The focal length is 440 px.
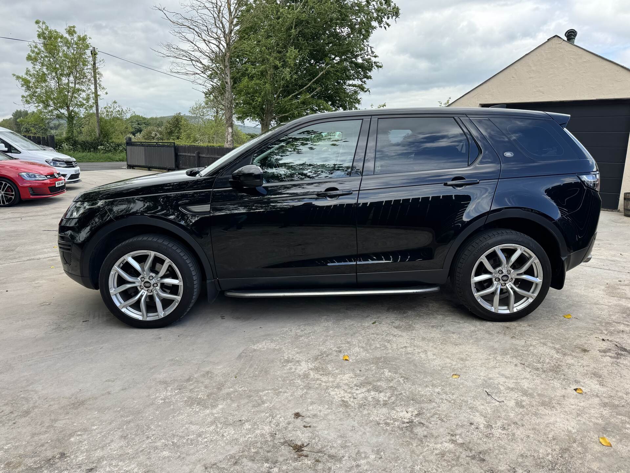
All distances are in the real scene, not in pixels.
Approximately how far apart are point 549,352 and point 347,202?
6.27 feet

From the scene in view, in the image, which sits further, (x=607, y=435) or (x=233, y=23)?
(x=233, y=23)

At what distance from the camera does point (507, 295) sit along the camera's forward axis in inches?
150

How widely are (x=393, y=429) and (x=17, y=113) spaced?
51.2m

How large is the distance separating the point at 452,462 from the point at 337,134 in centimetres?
258

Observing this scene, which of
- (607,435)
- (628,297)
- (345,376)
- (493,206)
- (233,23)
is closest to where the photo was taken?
(607,435)

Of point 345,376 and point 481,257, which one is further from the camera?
point 481,257

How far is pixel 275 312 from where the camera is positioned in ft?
13.5

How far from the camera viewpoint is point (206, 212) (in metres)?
3.61

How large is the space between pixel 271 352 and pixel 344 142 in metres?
1.83

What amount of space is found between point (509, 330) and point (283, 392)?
81.5 inches

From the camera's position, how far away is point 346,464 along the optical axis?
7.00 ft

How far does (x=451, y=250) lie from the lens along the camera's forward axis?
12.3 ft

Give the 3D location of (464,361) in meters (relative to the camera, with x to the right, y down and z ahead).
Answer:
(1.08, 0.90, 3.15)

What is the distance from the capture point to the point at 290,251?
12.0 ft

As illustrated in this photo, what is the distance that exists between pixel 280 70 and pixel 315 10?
4157 millimetres

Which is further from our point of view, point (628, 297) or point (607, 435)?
point (628, 297)

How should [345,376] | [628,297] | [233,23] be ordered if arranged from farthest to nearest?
[233,23] → [628,297] → [345,376]

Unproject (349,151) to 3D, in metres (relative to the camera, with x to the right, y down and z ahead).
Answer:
(0.30, -0.72, 3.71)

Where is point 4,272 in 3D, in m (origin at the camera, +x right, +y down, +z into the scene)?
(-3.85, 0.45, 5.41)

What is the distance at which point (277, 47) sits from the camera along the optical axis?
2373 centimetres

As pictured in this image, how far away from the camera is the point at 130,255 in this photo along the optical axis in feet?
11.8

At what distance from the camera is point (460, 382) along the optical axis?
2.86 metres
